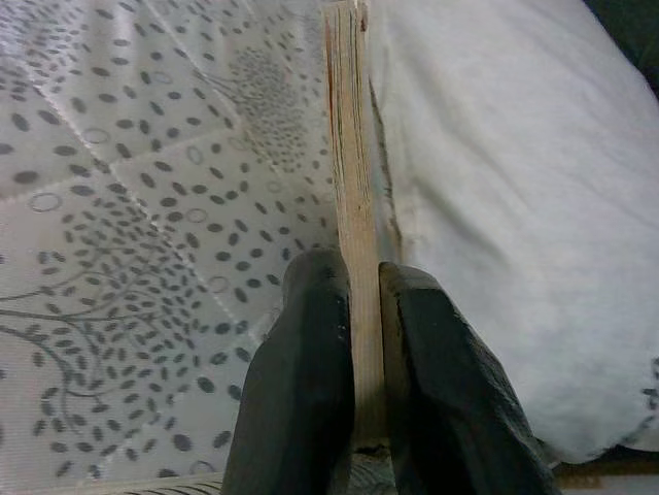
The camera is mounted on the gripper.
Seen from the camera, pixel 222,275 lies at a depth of 0.21m.
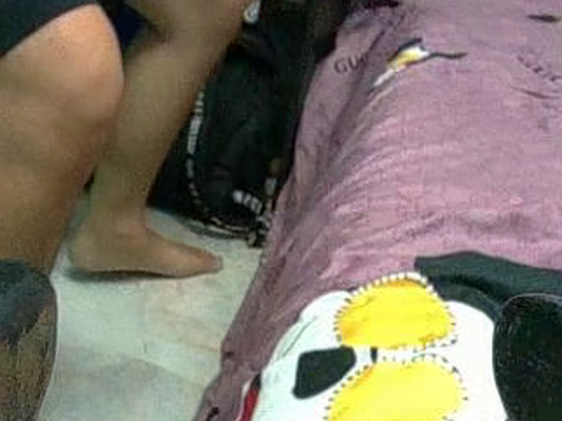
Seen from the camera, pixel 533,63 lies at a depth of 0.90m.
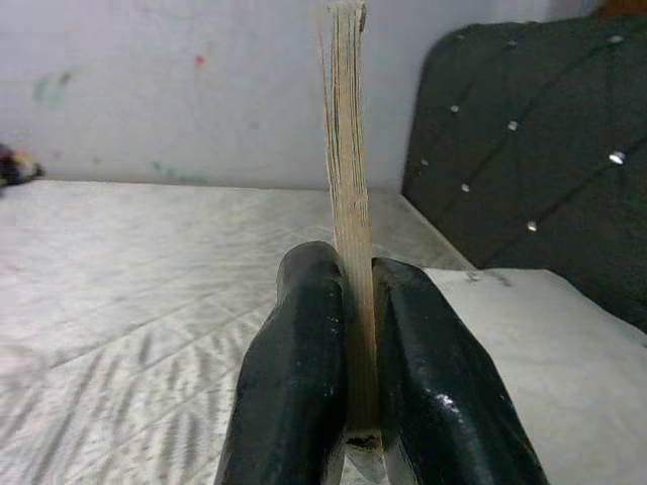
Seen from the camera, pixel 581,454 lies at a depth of 0.41m.
